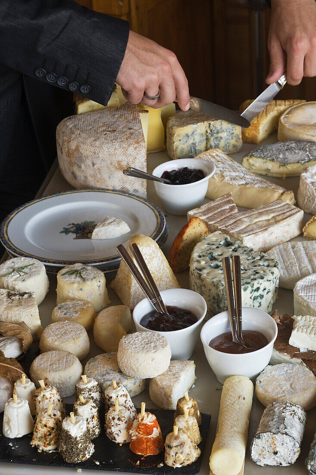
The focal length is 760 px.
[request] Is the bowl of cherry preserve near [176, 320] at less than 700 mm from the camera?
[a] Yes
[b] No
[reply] [b] No
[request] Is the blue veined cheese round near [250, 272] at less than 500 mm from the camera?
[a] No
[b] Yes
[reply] [a] No
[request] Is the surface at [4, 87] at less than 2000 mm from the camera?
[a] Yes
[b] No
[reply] [a] Yes
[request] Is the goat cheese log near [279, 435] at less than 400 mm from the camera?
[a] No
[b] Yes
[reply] [a] No
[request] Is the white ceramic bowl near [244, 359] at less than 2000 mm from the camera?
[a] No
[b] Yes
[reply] [b] Yes
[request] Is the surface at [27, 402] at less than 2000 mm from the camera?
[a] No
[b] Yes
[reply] [b] Yes
